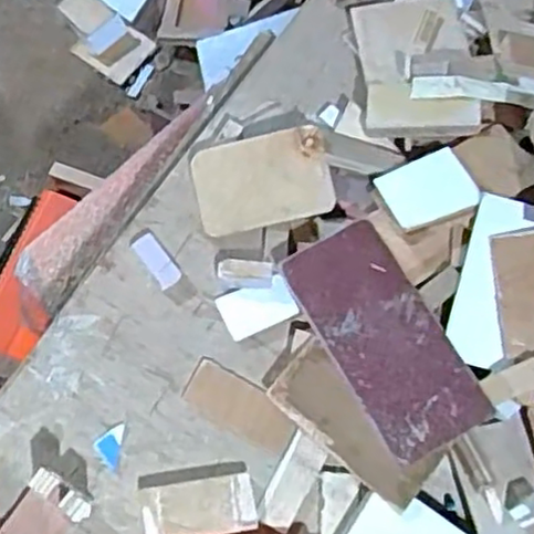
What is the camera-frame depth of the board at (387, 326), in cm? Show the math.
Edge pixels: (321, 240), (450, 442)
Physical span parallel to the image plane ≈ 20.2 cm
Span in pixels = sqrt((450 - 321)^2 + (442 - 240)^2) = 240 px
Focal length ≈ 760 px
Distance = focal length * physical span / span in pixels = 760 * 20.2 / 240 = 64.0 cm
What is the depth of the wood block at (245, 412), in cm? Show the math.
Edge pixels: (189, 378), (292, 436)
Physical span parallel to the image plane ≈ 10.3 cm
Span in pixels = sqrt((292 - 189)^2 + (436 - 378)^2) = 118 px
Distance = focal length * physical span / span in pixels = 760 * 10.3 / 118 = 66.3 cm
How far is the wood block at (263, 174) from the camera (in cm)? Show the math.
Edge pixels: (195, 198), (330, 168)
Physical span parallel to the image plane ≈ 12.8 cm
Span in pixels = sqrt((330 - 195)^2 + (198 - 168)^2) = 138 px
Distance = focal length * physical span / span in pixels = 760 * 12.8 / 138 = 70.5 cm
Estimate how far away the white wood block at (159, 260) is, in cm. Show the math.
Edge pixels: (137, 235), (175, 286)
Physical span parallel to the image plane ≈ 5.7 cm
Span in pixels = sqrt((175 - 137)^2 + (286 - 235)^2) = 64 px
Distance = focal length * physical span / span in pixels = 760 * 5.7 / 64 = 67.7 cm
